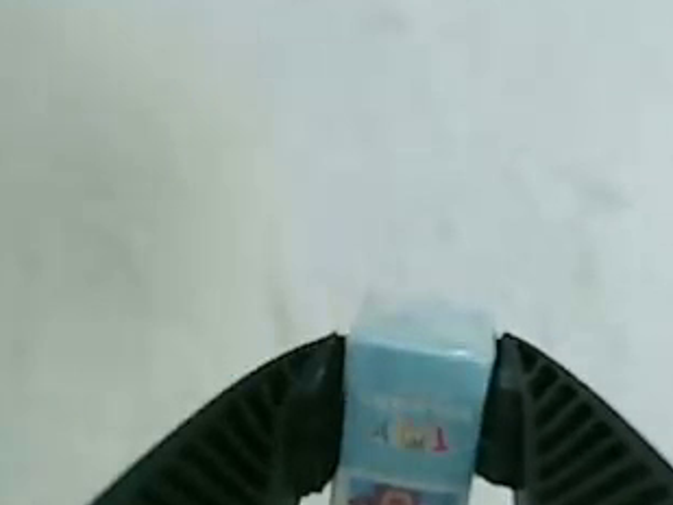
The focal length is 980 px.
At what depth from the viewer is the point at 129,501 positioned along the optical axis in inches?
4.04

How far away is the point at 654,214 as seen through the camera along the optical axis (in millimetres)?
258

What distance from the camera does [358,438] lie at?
132 mm

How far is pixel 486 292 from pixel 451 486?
0.13 meters

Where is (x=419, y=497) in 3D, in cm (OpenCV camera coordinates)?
(1.1, 3.4, 13.4)

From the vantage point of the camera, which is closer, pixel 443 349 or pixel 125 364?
pixel 443 349

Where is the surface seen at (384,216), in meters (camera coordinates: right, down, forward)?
(0.013, -0.010, 0.268)

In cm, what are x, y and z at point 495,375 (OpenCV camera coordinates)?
(2.1, 1.6, 13.0)

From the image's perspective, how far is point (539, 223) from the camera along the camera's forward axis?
10.32 inches

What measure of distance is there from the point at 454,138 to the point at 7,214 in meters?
0.12

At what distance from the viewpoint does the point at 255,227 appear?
0.27m

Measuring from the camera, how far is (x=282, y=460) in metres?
0.12

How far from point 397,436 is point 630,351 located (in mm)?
144

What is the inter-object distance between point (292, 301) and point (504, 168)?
0.07 metres

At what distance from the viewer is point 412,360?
0.13m

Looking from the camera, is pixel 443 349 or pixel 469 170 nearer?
pixel 443 349

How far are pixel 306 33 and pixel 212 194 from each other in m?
0.05

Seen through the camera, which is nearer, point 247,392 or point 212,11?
point 247,392

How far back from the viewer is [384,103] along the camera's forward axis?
26.9 centimetres

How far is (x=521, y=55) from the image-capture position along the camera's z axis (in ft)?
0.87

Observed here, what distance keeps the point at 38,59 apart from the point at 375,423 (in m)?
0.19
